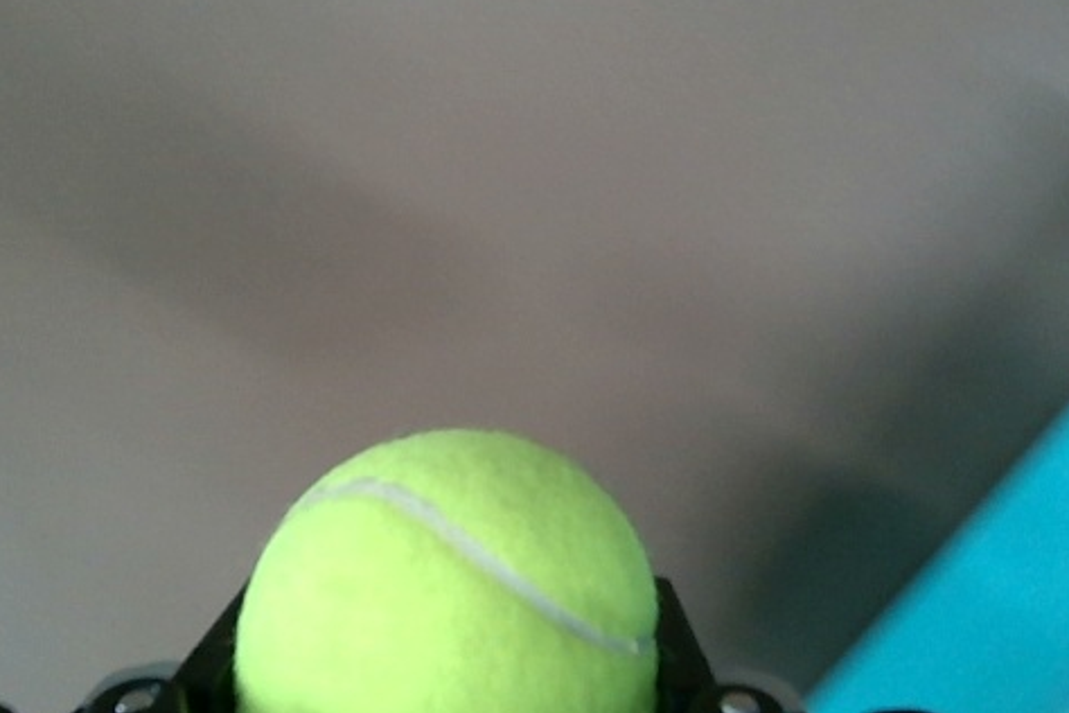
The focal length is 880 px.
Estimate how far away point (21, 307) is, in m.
0.335
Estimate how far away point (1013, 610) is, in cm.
26.7
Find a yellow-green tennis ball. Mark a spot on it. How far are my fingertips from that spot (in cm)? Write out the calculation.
Where the fingertips would meet: at (466, 617), depth: about 16.4 cm
Yellow-green tennis ball: at (445, 657), depth: about 12.2 cm
Ahead = object depth - fingertip depth = 12.2 - 16.4 = -4.2 cm
Right of the fingertips: about 0.0 cm
Down from the fingertips: about -0.9 cm
Total distance = sqrt(ahead^2 + right^2 + down^2) = sqrt((-4.2)^2 + 0.0^2 + (-0.9)^2) = 4.3 cm
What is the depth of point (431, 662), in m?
0.122
